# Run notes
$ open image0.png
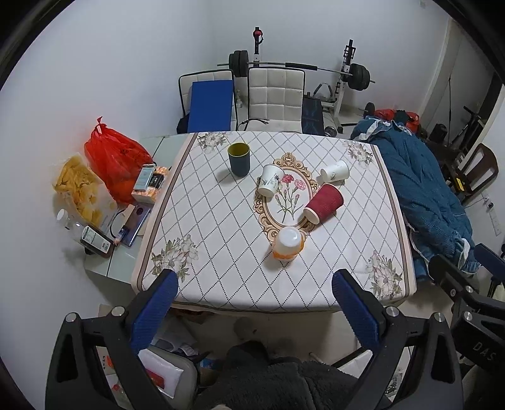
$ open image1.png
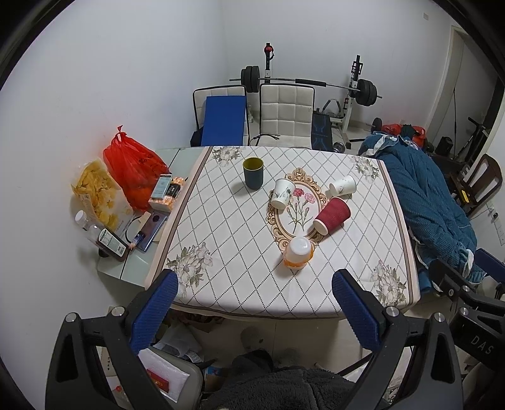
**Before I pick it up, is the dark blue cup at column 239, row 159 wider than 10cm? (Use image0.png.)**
no

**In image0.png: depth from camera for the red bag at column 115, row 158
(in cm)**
52.6cm.

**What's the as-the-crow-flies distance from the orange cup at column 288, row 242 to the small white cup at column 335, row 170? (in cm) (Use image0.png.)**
Around 32.0cm.

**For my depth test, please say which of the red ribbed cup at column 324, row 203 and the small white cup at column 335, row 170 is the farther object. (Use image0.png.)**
It's the small white cup.

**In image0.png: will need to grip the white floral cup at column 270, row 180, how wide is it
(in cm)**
Around 6.1cm, I'd say.

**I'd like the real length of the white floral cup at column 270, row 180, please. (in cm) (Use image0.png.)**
Looks like 10.4cm.

